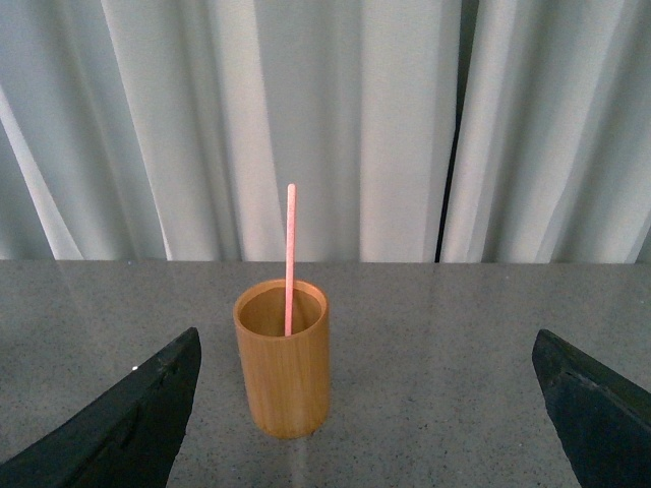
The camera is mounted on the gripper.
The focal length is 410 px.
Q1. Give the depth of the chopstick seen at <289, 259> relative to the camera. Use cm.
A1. Depth: 37.0 centimetres.

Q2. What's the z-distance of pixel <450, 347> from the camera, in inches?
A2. 19.0 inches from the camera.

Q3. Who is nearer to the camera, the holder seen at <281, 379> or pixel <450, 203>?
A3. That would be the holder seen at <281, 379>.

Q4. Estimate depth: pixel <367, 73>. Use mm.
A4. Looks like 506 millimetres.

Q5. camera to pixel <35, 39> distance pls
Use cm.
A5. That's 49.4 centimetres.

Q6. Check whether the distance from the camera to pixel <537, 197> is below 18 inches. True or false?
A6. false

